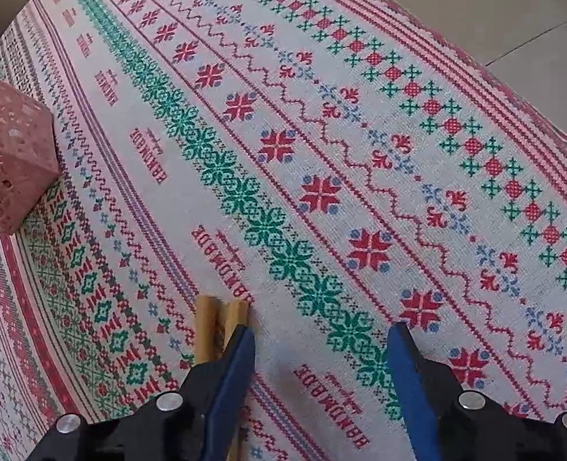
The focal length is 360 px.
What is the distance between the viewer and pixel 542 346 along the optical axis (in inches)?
3.89

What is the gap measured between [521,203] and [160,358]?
163 millimetres

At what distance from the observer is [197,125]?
0.523 feet

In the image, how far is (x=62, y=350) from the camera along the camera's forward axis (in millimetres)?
170

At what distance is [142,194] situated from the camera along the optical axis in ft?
0.538

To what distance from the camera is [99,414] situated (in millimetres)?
155

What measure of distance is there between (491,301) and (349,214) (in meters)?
0.062

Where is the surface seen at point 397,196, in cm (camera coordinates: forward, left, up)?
(12.6, -4.2, 1.3)

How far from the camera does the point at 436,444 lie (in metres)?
0.063

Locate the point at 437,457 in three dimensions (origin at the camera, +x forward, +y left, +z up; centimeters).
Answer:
(6.0, -3.2, -4.9)

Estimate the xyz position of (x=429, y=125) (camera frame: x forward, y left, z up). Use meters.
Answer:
(0.125, -0.056, 0.041)

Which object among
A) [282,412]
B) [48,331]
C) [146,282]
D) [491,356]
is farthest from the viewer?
[48,331]

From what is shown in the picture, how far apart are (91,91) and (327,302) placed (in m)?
0.196

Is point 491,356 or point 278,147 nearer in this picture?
point 491,356

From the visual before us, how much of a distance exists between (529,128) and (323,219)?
9.3cm

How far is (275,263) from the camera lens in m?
0.137

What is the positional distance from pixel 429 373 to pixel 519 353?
4.8cm

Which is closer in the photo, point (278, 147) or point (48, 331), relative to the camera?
point (278, 147)

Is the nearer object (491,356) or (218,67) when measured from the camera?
(491,356)

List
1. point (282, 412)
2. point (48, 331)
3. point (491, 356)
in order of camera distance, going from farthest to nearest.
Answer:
point (48, 331), point (282, 412), point (491, 356)

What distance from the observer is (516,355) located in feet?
0.334

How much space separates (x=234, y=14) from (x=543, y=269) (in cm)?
19.2

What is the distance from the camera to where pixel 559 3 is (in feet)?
1.138
